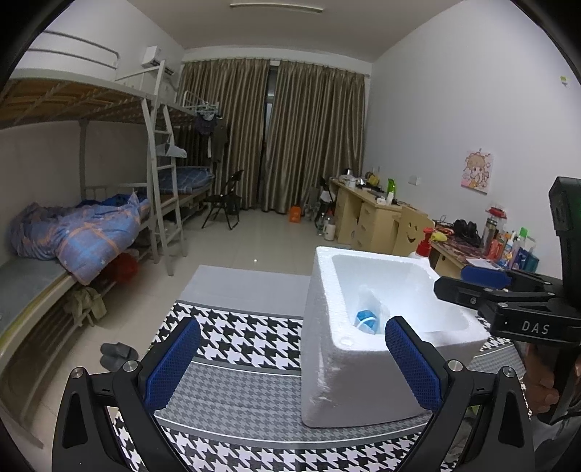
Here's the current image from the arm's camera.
<question>Which one is closer up, the surface at column 381, row 251 or the surface at column 400, row 183? Tell me briefly.</question>
<answer>It's the surface at column 381, row 251.</answer>
<question>Which one is closer up, the surface at column 446, row 217 or the surface at column 191, row 108? Tell me briefly.</question>
<answer>It's the surface at column 446, row 217.</answer>
<question>Which one is closer up, the surface at column 103, row 279 or the surface at column 428, row 141? Tell me briefly.</question>
<answer>It's the surface at column 103, row 279.</answer>
<question>Find the depth of the surface at column 114, row 180. Answer in meters. Tell me briefly.</question>
<answer>2.0 m, roughly.</answer>
<question>Measure the surface at column 446, row 217 to the surface at column 103, row 279, straight line. Answer in meters. Tell me briefly.</question>
<answer>It comes to 2.8 m.</answer>
<question>I'd like to know the distance between the surface at column 428, row 141 and the surface at column 191, row 108. Answer in meters. Tell me briefly.</question>
<answer>Estimated: 3.0 m.</answer>
